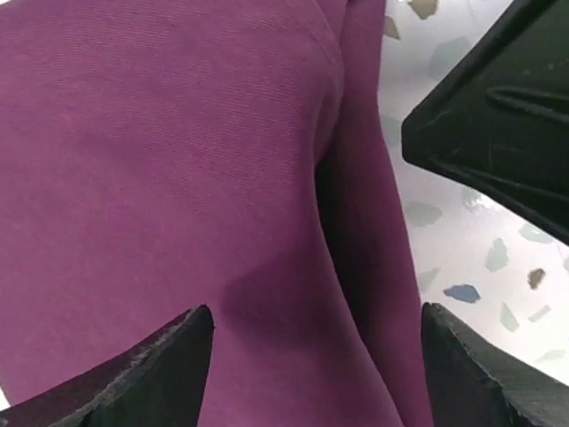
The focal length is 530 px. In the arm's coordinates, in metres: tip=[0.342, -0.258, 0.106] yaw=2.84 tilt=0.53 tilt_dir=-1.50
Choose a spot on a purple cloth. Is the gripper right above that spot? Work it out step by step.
Purple cloth: at (144, 140)
Where the gripper would land: (325, 296)
Offset right in the picture ≈ -0.054 m
Offset up in the picture ≈ 0.044 m
Picture right, in the arm's axes = (cos(yaw), sin(yaw)) = (cos(2.84), sin(2.84)) = (-0.955, 0.297)
Picture up, in the arm's axes = (-sin(yaw), cos(yaw)) = (-0.297, -0.955)
Move = offset right × picture right + offset up × picture up = -0.054 × (-0.955, 0.297) + 0.044 × (-0.297, -0.955) = (0.039, -0.058) m
New position = tip + move = (0.342, -0.258) + (0.039, -0.058) = (0.381, -0.316) m
Distance to move = √(0.039² + (-0.058)²) = 0.070 m
Lined up (within 0.02 m)? 0.070 ≥ 0.02, so no
